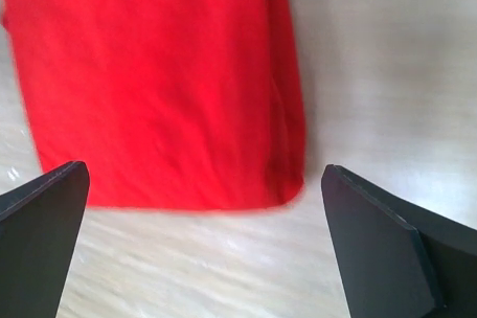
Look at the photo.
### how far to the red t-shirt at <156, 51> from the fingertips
11.3 cm in a straight line.

